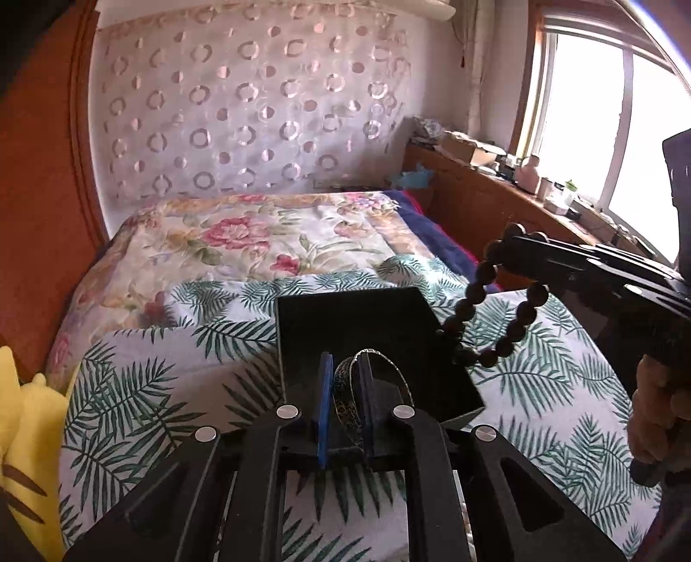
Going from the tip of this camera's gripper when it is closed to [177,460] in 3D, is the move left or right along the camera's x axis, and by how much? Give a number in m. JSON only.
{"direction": "left", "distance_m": 0.047}

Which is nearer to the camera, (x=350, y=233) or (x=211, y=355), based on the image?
(x=211, y=355)

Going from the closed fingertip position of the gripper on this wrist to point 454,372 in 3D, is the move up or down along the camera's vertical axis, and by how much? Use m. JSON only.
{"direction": "down", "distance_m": 0.024}

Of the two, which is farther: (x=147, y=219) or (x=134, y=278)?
(x=147, y=219)

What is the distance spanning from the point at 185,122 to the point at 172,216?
3.039 feet

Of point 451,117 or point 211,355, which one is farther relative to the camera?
point 451,117

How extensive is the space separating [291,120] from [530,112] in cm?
172.6

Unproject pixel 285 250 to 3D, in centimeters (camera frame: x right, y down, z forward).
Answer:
(-20.0, -14.6, 86.6)

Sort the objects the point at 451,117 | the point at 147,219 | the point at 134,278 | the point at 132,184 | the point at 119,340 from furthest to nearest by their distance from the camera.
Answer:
the point at 451,117
the point at 132,184
the point at 147,219
the point at 134,278
the point at 119,340

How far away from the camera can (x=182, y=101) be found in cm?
115.1

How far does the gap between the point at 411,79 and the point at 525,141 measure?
3.234ft

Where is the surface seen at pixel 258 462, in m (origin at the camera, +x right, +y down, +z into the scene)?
(-0.023, 0.044, 0.057)

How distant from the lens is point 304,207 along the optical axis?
3.832 feet

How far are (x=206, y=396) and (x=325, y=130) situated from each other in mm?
1951

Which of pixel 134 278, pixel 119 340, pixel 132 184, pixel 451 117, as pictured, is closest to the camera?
pixel 119 340

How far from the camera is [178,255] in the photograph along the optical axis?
0.777 m

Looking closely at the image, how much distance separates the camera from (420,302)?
0.225 m

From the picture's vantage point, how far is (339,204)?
1.218 m

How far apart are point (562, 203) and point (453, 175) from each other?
2.495 ft

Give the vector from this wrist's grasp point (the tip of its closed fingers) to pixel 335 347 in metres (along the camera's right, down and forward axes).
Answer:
(-0.008, 0.011, 0.092)

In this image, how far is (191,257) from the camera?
78.0cm

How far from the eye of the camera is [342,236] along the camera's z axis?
3.235 feet

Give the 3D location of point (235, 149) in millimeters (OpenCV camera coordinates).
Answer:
(-766, -1009, 1541)

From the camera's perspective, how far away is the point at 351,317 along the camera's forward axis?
0.751ft

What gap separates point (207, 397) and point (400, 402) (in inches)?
6.88

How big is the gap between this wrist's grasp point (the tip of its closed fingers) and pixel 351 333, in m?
0.101

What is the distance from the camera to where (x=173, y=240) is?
835 mm
